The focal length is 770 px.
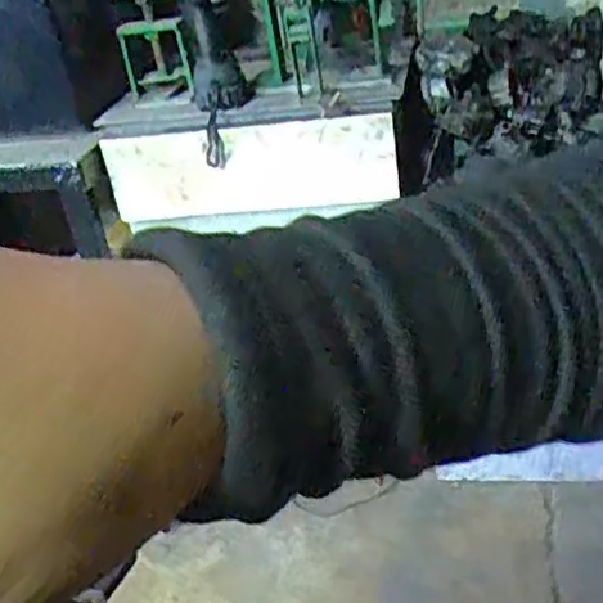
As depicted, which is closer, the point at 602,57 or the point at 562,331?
the point at 562,331

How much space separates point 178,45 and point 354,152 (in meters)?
0.382

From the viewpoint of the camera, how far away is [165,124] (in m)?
1.360

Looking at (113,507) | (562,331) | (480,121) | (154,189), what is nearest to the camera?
(113,507)

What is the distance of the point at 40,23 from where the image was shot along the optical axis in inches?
51.10

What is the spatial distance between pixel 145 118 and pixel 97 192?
15.7 centimetres

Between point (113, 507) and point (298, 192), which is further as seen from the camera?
point (298, 192)

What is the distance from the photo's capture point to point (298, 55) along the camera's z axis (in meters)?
1.251

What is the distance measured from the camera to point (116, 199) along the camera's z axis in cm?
141.9

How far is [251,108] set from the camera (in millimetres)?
1286

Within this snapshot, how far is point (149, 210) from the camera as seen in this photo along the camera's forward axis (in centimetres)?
139.5

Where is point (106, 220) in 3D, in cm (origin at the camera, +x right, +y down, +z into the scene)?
(-35.1, -14.7, 140.7)

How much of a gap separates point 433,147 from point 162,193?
48.6 cm

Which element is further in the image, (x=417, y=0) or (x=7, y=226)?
(x=7, y=226)

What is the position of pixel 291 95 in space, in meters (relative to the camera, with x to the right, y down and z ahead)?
(-0.017, -0.348, 1.298)

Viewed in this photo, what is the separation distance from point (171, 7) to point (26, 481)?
1.314 m

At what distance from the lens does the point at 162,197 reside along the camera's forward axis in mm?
1383

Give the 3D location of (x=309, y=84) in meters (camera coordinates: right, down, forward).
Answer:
(0.013, -0.363, 1.278)

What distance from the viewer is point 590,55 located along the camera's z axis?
1.369m

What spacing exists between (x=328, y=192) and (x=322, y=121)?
14.4 cm

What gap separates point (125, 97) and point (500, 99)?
0.665 metres

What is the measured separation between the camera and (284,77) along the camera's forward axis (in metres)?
1.298

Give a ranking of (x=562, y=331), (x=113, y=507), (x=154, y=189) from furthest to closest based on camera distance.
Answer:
(x=154, y=189) → (x=562, y=331) → (x=113, y=507)
